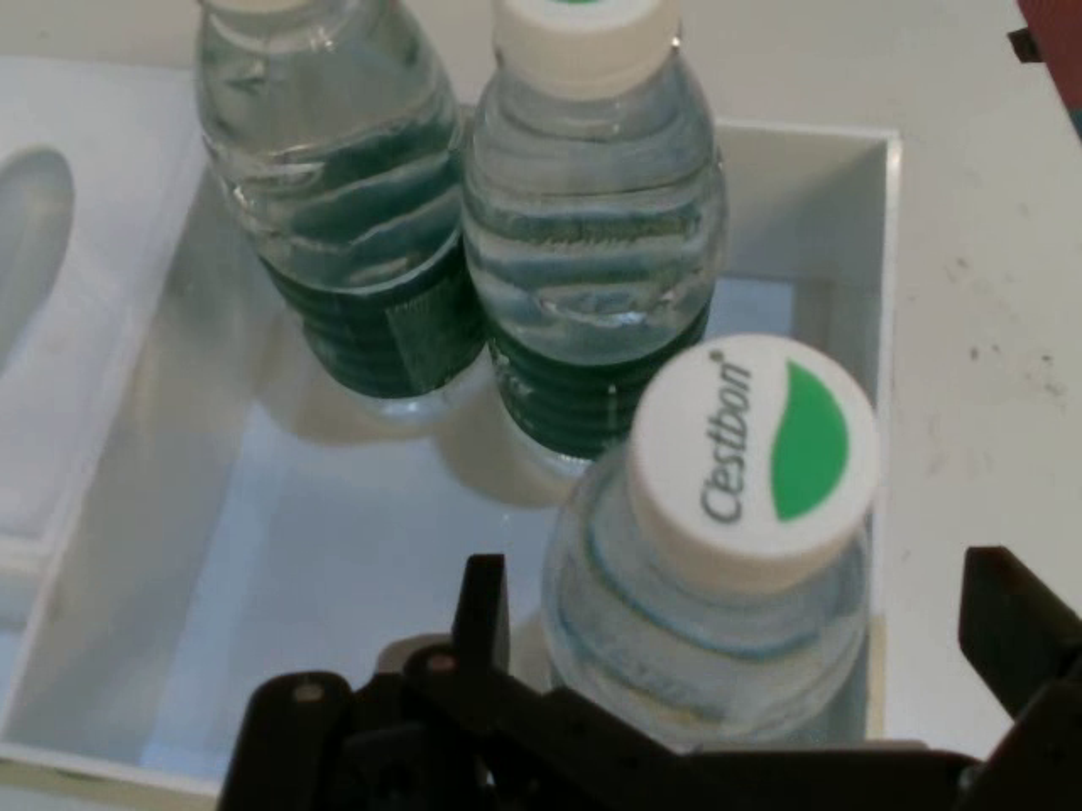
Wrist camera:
Suppose the bottle cap seen at (x=753, y=451) gets flicked horizontally so it leaves the picture as soon as possible. Does it go left or right?

right

From the middle of the image, which direction, right or left, should a sideways sweep go so that it reaches the border having never met the bottle cap seen at (x=753, y=451)?

left

